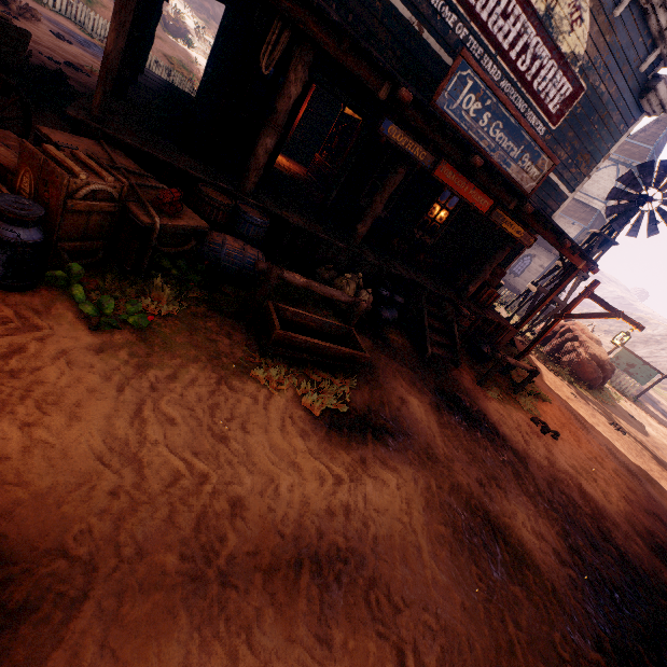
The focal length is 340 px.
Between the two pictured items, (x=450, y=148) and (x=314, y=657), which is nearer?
(x=314, y=657)

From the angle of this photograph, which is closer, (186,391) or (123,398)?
(123,398)

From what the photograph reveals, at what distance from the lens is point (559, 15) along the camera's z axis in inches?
294

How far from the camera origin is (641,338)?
5901 centimetres

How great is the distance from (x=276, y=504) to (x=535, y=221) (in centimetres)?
854

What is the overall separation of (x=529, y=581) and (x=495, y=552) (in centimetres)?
46

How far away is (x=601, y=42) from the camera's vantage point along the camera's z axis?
8136 millimetres

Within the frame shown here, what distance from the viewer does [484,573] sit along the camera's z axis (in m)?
3.64

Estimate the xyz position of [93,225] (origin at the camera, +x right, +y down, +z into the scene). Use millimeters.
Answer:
(-2553, -1142, 3645)

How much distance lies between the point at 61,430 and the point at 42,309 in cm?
138

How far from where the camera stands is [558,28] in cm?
764

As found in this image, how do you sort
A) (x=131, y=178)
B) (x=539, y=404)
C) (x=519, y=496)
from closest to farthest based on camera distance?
(x=131, y=178) → (x=519, y=496) → (x=539, y=404)

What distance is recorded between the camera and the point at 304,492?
3184 millimetres

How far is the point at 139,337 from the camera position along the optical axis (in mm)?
3559

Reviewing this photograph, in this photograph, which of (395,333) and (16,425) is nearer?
(16,425)

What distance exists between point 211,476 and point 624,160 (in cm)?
3837

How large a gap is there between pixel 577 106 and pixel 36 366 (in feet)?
40.5

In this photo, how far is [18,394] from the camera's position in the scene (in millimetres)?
2499

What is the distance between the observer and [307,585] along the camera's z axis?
257 cm

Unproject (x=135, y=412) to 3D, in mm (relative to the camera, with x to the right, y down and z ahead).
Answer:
(-1672, 665, 2901)

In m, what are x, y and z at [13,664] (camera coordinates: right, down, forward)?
(-1.49, 1.54, 1.60)

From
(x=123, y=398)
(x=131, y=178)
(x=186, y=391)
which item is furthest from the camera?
(x=131, y=178)

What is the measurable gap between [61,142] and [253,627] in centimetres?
528
